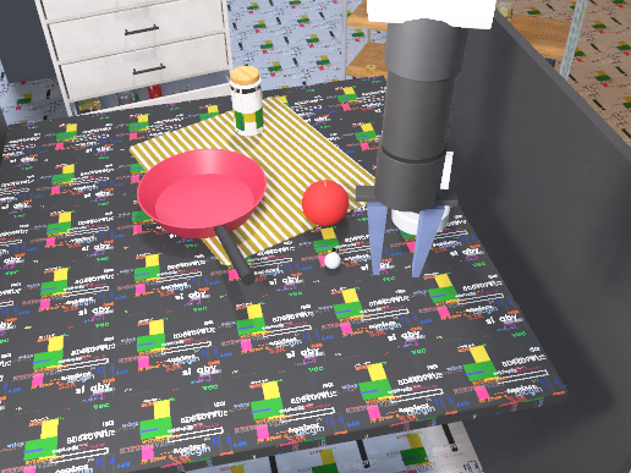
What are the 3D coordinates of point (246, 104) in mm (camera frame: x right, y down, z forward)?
(-142, -268, 1427)

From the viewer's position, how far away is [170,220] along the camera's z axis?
127.7cm

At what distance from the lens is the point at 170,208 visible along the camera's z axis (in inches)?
51.30

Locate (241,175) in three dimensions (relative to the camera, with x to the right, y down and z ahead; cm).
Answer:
(-14.5, -11.9, 136.2)

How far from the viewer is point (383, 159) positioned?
0.575 m

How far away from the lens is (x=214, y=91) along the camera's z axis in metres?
2.721

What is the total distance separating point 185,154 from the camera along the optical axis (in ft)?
4.486

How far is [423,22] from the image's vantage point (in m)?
0.486

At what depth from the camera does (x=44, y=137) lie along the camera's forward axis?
150.1cm

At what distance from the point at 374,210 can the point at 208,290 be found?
23.49 inches

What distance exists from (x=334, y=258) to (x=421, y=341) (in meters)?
0.205

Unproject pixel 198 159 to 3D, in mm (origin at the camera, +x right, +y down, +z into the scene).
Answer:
(-231, -152, 1376)

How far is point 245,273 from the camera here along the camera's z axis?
3.515ft

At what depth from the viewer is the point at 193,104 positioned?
1.592 metres

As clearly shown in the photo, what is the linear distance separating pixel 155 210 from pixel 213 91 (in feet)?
4.971

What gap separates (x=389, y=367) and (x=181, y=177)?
59.0 cm

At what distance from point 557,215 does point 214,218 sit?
61.1 cm
